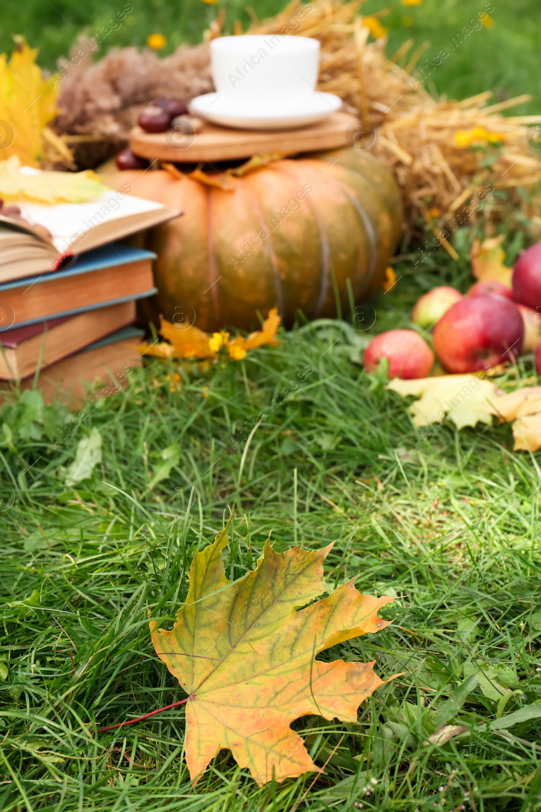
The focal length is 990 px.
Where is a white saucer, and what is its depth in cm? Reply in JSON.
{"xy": [265, 112], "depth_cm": 95.7}
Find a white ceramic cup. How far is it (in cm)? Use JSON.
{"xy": [264, 67], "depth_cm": 94.1}
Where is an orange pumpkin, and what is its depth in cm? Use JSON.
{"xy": [272, 239], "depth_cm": 94.0}
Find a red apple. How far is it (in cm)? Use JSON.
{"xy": [478, 334], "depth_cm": 89.8}
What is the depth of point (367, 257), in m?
0.999
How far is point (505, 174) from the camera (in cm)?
115.5
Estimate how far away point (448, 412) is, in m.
0.846
